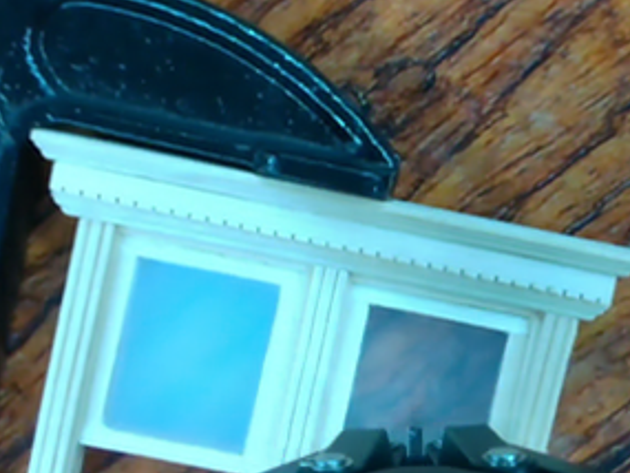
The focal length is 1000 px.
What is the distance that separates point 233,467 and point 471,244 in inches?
3.59

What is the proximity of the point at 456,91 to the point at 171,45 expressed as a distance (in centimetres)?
7.9

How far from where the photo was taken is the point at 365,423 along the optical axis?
286mm

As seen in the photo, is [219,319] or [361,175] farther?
[219,319]

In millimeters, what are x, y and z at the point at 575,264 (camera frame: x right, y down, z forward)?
(69, 7, 259)

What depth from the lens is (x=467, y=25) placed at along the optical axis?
275 mm

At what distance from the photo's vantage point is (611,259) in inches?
10.12

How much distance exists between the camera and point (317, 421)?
0.282 meters

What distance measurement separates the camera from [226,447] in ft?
0.936

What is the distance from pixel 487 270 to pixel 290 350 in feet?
0.195

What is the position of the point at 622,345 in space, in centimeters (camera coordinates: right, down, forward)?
(8.9, 3.2, 28.3)

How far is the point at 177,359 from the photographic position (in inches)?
11.19

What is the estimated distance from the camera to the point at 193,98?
0.875 feet

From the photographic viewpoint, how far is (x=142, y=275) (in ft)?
0.919

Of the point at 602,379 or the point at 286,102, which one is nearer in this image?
the point at 286,102

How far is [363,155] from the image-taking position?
261 millimetres

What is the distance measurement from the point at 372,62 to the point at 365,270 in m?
0.059

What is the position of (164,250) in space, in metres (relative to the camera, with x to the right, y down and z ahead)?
(-0.040, 0.004, 0.278)

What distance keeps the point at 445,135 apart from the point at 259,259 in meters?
0.062

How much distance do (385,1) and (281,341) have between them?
0.325ft

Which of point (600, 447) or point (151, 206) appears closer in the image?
point (151, 206)
